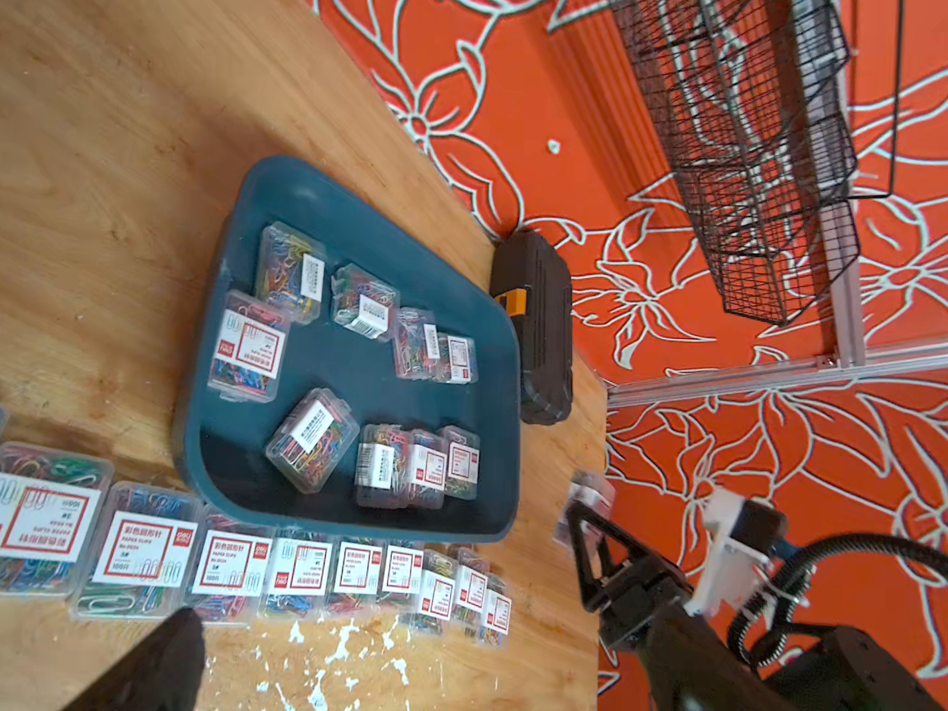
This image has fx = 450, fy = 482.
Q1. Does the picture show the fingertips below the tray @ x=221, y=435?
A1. Yes.

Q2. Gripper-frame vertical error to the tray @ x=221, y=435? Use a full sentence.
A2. The TCP, moving up or down in the end effector's frame to center on the tray @ x=221, y=435, needs to go 0.095 meters down.

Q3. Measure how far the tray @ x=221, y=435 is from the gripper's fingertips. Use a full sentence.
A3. The distance separating the tray from the fingertips is 0.275 meters.

